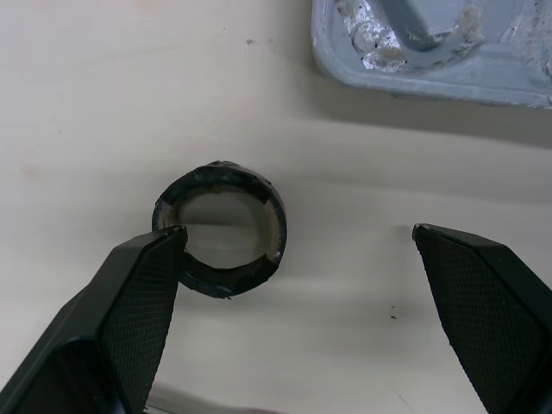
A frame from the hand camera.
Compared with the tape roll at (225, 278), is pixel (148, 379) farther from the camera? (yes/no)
No
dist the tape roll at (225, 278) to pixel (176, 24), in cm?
8.1 centimetres or so.
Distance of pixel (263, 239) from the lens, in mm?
112 millimetres, roughly.
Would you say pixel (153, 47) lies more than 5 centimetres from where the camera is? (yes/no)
Yes
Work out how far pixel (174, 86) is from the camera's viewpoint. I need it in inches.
About 4.2 inches from the camera.
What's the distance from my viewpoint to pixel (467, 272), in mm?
Depth: 77 millimetres.
